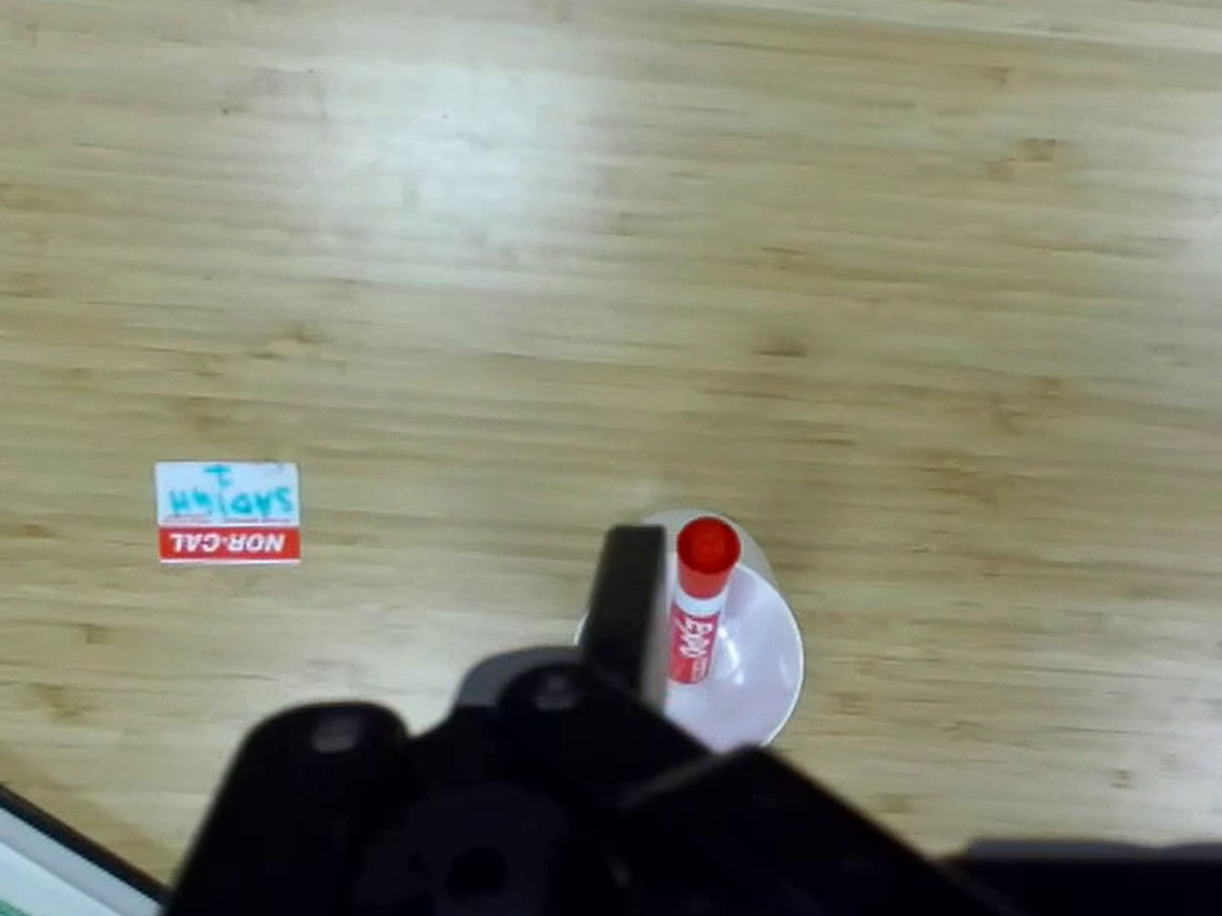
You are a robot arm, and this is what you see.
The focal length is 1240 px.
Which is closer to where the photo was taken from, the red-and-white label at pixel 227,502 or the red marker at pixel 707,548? the red marker
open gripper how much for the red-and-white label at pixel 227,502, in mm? 50 mm
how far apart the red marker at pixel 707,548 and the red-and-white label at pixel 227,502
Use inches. 8.4 in
